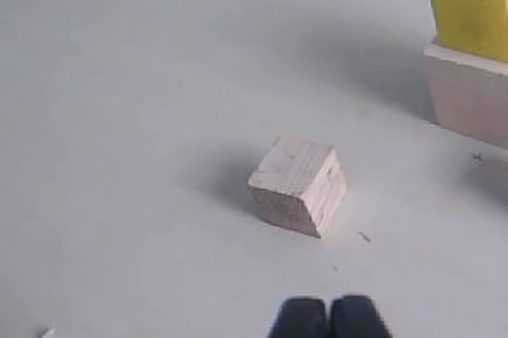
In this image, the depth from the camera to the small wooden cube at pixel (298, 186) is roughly 0.550 m.
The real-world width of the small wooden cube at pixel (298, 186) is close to 0.067 m.
